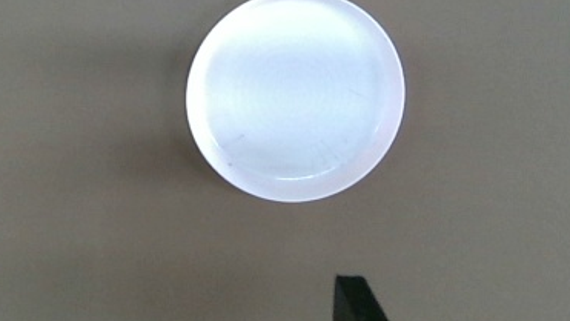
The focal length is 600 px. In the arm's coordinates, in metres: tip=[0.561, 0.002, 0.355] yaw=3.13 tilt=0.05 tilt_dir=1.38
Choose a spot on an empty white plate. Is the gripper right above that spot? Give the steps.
Empty white plate: at (294, 97)
Going straight down, the gripper lands at: (190, 77)
Error right in the picture ≈ 0.090 m
Error up in the picture ≈ -0.022 m
Picture right, in the arm's axes = (cos(yaw), sin(yaw)) = (cos(3.13), sin(3.13)) = (-1.000, 0.012)
Picture up, in the arm's axes = (-sin(yaw), cos(yaw)) = (-0.012, -1.000)
Move = error right · picture right + error up · picture up = 0.090 · (-1.000, 0.012) + (-0.022) · (-0.012, -1.000) = (-0.090, 0.023) m
New position = tip + move = (0.561, 0.002) + (-0.090, 0.023) = (0.471, 0.025) m
Length of the move = √((-0.090)² + 0.023²) = 0.093 m
Lined up (within 0.02 m)? 0.093 ≥ 0.02, so no
